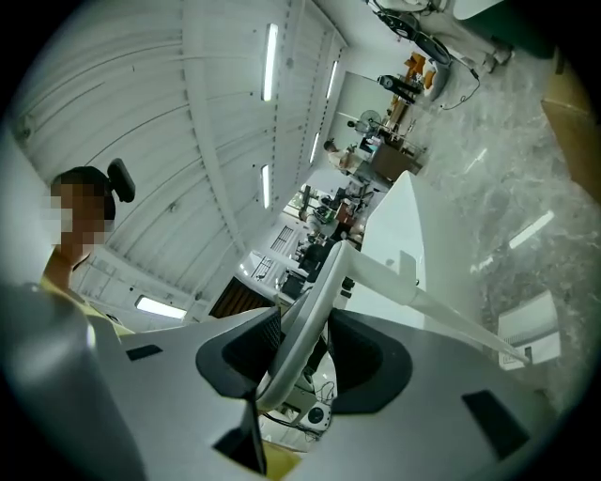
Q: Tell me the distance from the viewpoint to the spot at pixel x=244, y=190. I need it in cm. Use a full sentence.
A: The spot at pixel x=244, y=190 appears at a camera distance of 295.1 centimeters.
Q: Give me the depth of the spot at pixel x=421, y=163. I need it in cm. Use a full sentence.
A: The spot at pixel x=421, y=163 lies at roughly 167.3 centimeters from the camera.
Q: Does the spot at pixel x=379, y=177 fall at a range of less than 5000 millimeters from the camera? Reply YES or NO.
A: YES
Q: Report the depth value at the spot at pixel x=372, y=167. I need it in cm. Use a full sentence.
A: The z-distance from the camera to the spot at pixel x=372, y=167 is 204.2 centimeters.
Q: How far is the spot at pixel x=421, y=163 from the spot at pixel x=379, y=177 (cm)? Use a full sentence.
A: Measured in 3D, the distance from the spot at pixel x=421, y=163 to the spot at pixel x=379, y=177 is 83.8 centimeters.
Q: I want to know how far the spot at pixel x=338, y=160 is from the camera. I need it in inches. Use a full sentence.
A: The camera is separated from the spot at pixel x=338, y=160 by 97.6 inches.
